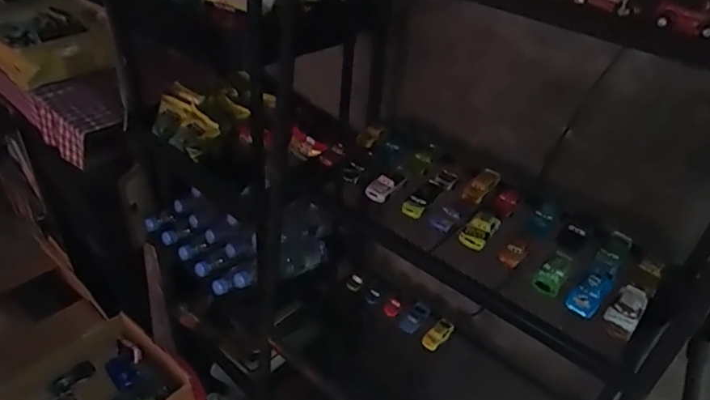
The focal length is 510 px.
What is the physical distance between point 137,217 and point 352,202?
1.826 feet

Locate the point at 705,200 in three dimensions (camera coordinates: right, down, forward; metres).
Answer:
(0.473, 0.001, 0.662)

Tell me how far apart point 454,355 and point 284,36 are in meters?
0.744

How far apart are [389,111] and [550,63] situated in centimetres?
33.5

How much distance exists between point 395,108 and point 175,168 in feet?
2.446

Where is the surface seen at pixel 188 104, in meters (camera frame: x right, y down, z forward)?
(-0.352, -0.204, 1.096)

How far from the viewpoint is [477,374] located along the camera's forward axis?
1.093 m

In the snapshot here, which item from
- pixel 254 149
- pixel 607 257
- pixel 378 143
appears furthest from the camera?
pixel 254 149

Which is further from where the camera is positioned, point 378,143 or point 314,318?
point 314,318

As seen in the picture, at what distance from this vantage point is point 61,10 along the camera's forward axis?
52.47 inches

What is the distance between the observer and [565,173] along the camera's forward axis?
0.771m

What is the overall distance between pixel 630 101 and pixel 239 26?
57.0 centimetres

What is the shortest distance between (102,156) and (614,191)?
104.2cm

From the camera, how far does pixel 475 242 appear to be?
2.288 feet

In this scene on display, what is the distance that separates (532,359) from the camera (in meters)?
0.983

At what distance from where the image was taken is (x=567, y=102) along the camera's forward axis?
74.9 cm

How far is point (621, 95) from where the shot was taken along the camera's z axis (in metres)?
0.673

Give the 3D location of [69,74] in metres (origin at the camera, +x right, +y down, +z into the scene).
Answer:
(-0.688, -0.304, 1.255)

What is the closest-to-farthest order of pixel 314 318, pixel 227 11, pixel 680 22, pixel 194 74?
1. pixel 680 22
2. pixel 227 11
3. pixel 194 74
4. pixel 314 318

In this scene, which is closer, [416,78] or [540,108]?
[540,108]

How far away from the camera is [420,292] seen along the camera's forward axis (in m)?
1.136

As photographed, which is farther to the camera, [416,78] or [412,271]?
[412,271]

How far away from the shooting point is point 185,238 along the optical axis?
3.905ft
